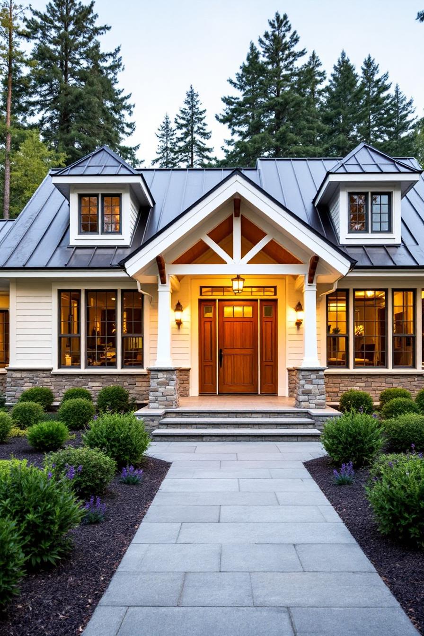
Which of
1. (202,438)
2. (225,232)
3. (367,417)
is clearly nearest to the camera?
(367,417)

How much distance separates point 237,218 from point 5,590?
776cm

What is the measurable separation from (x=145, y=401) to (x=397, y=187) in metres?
7.99

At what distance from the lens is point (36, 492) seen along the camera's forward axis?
374cm

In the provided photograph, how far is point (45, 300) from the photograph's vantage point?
11.4 meters

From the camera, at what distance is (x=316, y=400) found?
368 inches

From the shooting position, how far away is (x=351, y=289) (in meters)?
11.3

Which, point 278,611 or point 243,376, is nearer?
point 278,611

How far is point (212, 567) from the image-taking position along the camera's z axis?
147 inches

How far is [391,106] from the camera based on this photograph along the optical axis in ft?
93.0

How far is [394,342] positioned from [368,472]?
5.56 metres

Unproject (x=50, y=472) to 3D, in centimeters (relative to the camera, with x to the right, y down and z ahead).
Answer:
(-146, 140, 425)

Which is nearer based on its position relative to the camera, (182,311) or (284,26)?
(182,311)

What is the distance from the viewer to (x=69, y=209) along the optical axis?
12.2 meters

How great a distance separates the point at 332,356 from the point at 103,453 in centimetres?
675

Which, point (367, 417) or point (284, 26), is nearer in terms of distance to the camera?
point (367, 417)

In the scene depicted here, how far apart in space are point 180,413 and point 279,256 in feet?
14.5

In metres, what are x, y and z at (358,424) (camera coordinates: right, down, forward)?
(2.05, 1.49, 6.55)

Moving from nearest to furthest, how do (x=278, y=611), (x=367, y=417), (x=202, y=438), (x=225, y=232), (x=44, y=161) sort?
1. (x=278, y=611)
2. (x=367, y=417)
3. (x=202, y=438)
4. (x=225, y=232)
5. (x=44, y=161)

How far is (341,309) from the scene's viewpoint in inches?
449

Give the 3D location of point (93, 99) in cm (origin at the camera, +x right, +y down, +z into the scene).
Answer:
(-618, -1141, 2441)

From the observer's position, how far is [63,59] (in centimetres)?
2519

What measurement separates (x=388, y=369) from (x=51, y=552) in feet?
30.4
